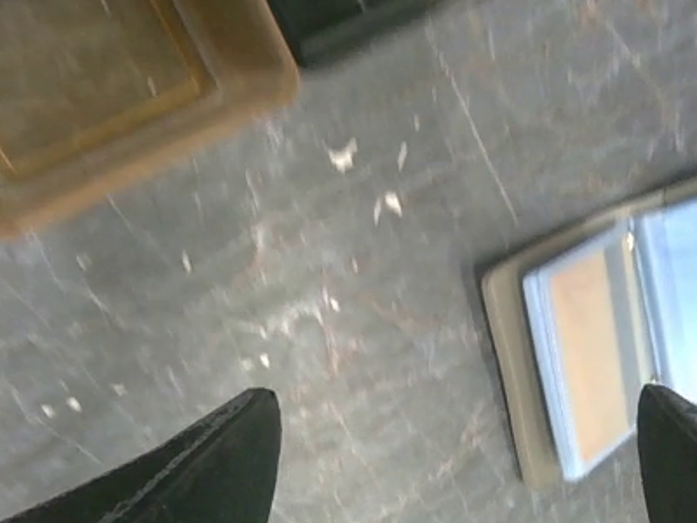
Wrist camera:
How far from the camera would you say point <225, 237> is? -> around 0.258 m
Is point <87, 292> nearer to the point the photo was taken from than point <694, 414>? Write 1 for yes and 0 for no. -> 0
Estimate how far from the lens point <148, 257> is. -> around 0.250 m
Give me the depth of point <471, 37>. -> around 0.281 m
Determine whether point <203, 394> is positioned at a distance of less than 0.2 m from the camera. Write 1 for yes and 0 for no. -> 0
How far away from the viewer does point <352, 164> sit? -> around 0.271 m
